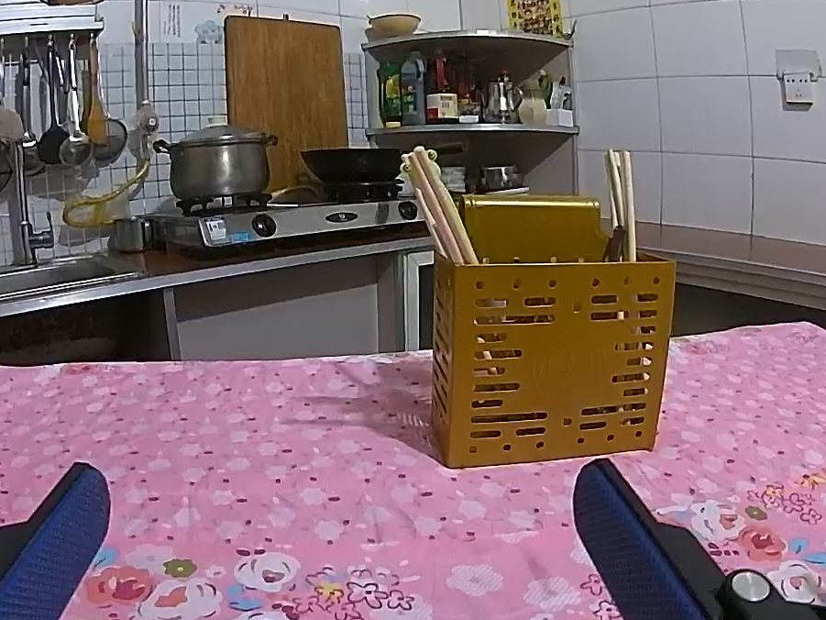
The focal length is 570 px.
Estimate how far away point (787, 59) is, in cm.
113.2
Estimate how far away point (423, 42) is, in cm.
177.6
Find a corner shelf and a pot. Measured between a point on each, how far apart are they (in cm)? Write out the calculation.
Corner shelf: pixel (472, 83), depth ≈ 189.0 cm
Pot: pixel (220, 166), depth ≈ 126.5 cm
Difference across the image ≈ 89.7 cm
Depth difference = 189.0 − 126.5 = 62.5 cm
Straight-line distance = √(difference across the image² + depth difference²) = √(89.7² + 62.5²) = 109.3 cm
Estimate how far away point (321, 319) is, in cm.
134.2
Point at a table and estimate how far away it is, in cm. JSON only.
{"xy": [247, 441], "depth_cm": 38.6}
